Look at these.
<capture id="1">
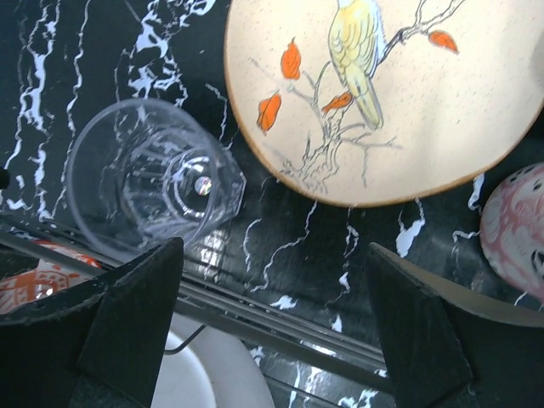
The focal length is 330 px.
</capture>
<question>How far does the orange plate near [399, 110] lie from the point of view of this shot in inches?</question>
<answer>approximately 8.7 inches</answer>
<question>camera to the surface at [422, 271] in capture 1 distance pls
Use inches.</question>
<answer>approximately 4.1 inches</answer>
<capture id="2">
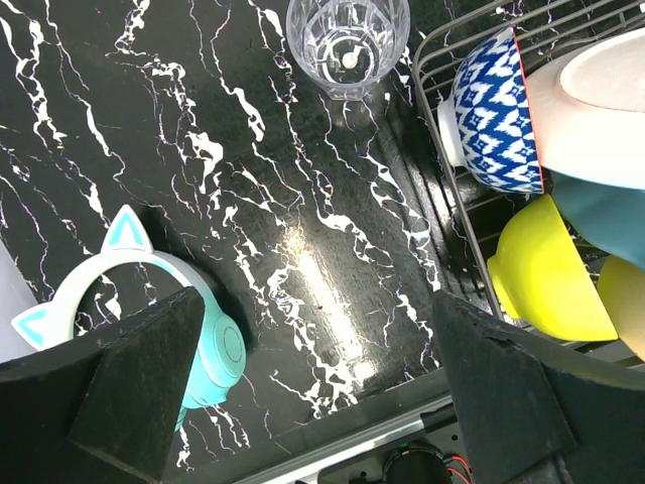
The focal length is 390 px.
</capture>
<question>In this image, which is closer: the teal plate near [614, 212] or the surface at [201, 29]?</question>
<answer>the teal plate near [614, 212]</answer>
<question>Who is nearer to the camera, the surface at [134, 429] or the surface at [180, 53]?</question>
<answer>the surface at [134, 429]</answer>
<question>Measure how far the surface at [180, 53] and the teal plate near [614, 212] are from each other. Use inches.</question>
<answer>approximately 14.6 inches</answer>
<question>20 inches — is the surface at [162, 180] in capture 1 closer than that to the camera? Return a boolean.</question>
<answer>true</answer>
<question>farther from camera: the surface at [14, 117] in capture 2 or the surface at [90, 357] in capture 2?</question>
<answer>the surface at [14, 117] in capture 2</answer>
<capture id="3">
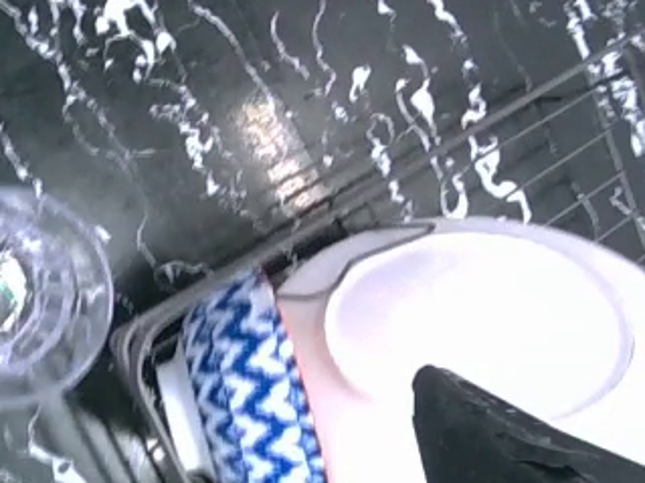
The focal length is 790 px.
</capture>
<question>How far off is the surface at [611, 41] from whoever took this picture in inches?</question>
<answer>approximately 23.6 inches</answer>
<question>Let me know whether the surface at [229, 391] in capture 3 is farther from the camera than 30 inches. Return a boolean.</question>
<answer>false</answer>
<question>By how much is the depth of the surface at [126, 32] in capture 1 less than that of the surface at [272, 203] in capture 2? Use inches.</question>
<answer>4.3 inches</answer>
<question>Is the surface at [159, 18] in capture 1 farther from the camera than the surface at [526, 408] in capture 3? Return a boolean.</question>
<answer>false</answer>
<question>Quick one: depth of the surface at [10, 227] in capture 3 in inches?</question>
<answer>approximately 14.5 inches</answer>
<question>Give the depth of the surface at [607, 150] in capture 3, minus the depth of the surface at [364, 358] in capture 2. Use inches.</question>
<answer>8.0 inches</answer>
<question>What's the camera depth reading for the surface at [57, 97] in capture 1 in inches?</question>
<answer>approximately 10.9 inches</answer>
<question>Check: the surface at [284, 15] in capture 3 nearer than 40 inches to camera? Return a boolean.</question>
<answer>true</answer>
